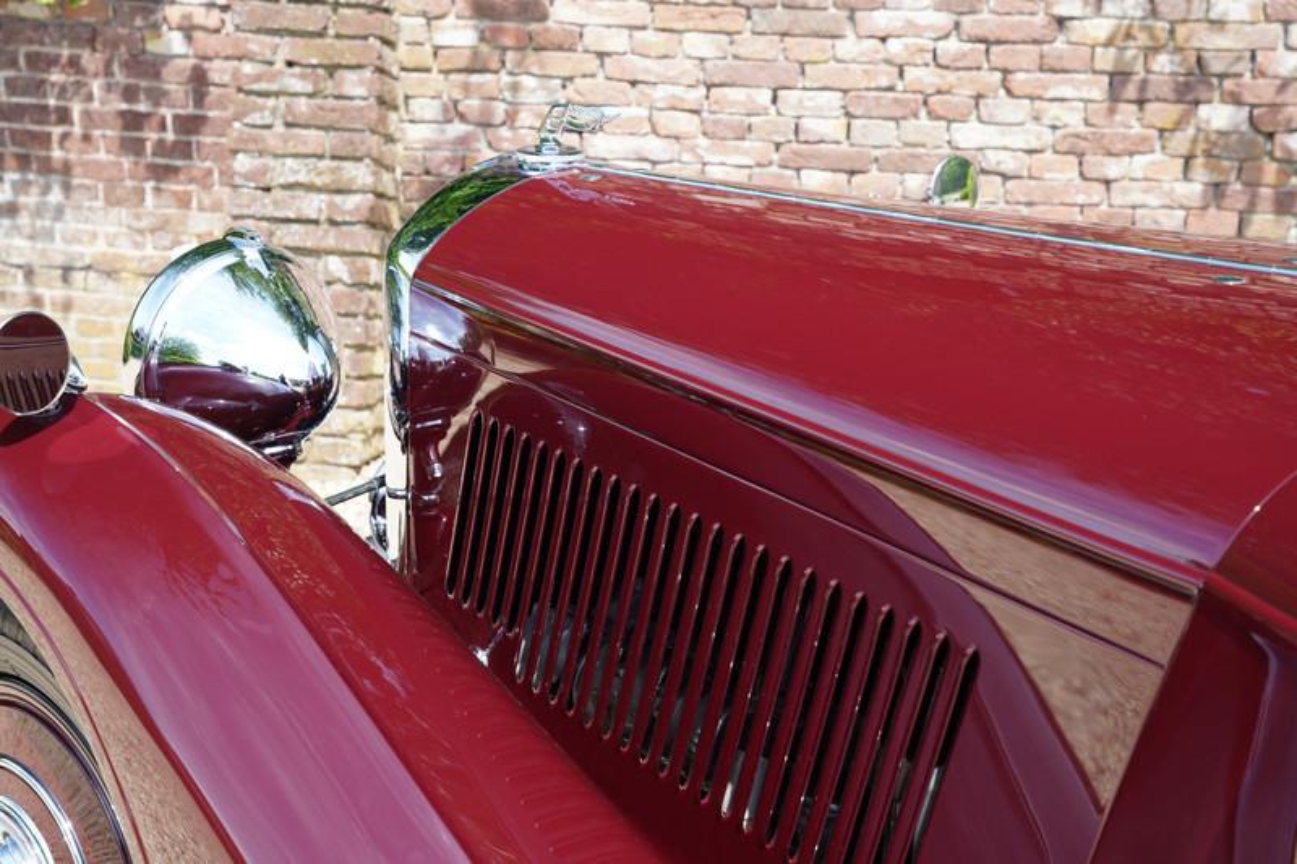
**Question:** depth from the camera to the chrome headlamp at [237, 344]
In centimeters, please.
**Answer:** Maybe 188.5 cm.

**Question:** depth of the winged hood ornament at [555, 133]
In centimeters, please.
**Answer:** Maybe 197.1 cm.

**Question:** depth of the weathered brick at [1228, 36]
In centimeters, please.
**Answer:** Maybe 383.4 cm.

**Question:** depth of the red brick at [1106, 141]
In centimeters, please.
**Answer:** Maybe 391.6 cm.

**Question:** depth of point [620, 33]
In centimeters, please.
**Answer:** Maybe 394.7 cm.

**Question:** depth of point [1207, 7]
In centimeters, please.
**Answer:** Maybe 382.8 cm.

